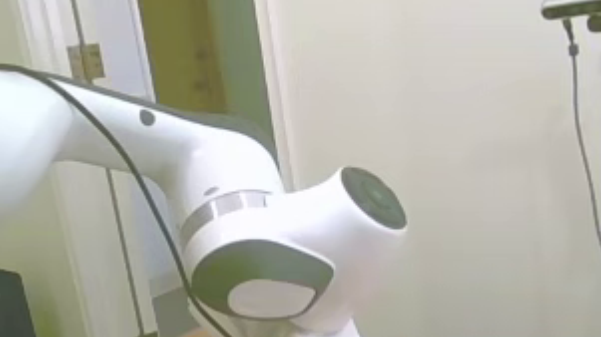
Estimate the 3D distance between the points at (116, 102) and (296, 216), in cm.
15.8
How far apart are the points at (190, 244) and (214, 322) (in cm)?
19.3
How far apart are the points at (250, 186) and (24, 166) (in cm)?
18.6
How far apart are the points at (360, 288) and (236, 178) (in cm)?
13.5
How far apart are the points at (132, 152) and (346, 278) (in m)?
0.195
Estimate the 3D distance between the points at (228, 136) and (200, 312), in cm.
21.5
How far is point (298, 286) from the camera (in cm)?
59.7
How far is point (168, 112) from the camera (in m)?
0.629
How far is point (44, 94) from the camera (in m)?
0.513
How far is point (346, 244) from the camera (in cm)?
61.0
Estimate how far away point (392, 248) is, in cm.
62.9
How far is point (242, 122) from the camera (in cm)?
66.2
